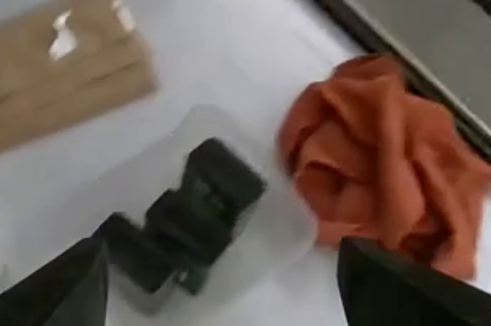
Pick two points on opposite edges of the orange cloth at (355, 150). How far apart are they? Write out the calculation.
Actual size ≈ 19.1 cm
Endpoints: (282, 132), (489, 183)
Size in pixels = √((489 − 282)² + (183 − 132)²) = 213 px
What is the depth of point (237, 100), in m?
0.519
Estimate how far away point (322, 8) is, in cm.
58.2
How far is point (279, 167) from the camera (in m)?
0.487
